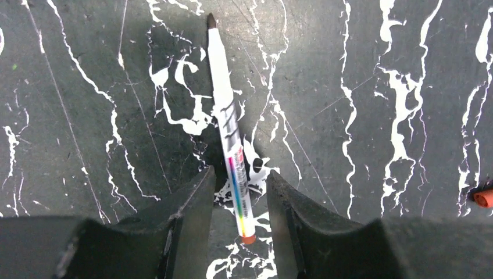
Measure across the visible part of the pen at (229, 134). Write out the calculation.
Actual size ≈ 13.9 cm
Edge pixels: (208, 15), (249, 244)
Size in the image = √((249 − 208)² + (244 − 15)²) = 233 px
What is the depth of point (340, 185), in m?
0.17
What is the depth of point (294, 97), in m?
0.14
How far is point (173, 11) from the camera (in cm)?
11.8
